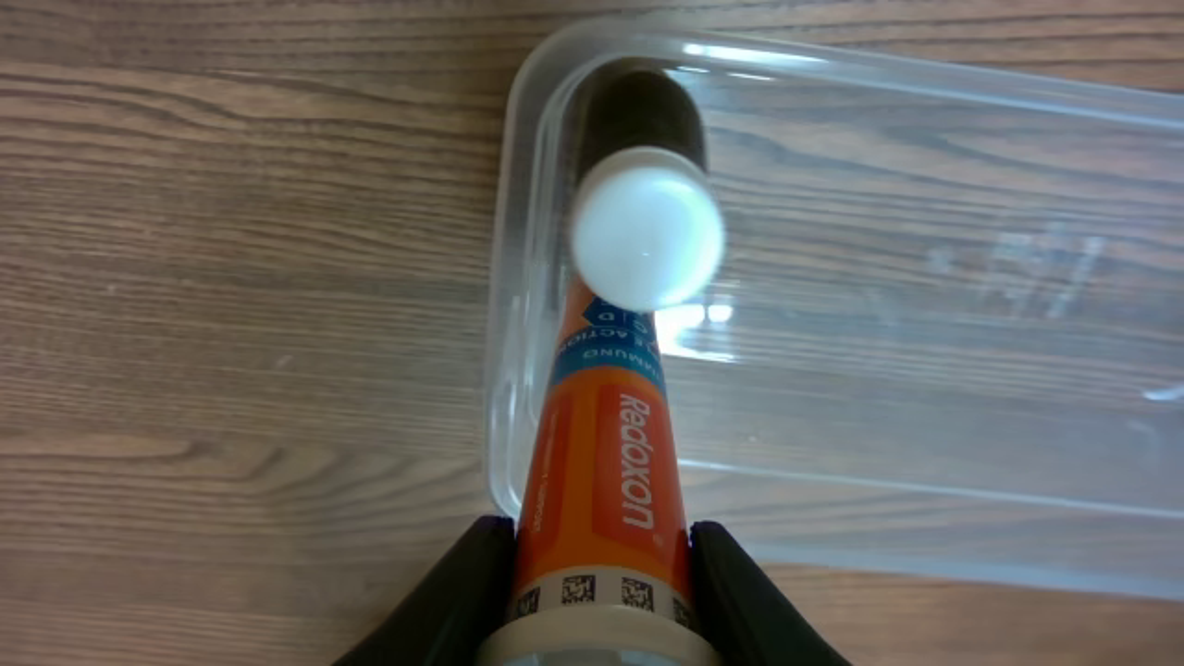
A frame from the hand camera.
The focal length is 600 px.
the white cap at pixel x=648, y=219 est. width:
1.1 inches
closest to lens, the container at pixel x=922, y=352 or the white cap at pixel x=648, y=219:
The white cap
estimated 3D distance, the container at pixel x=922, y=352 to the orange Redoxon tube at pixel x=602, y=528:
8.9 inches
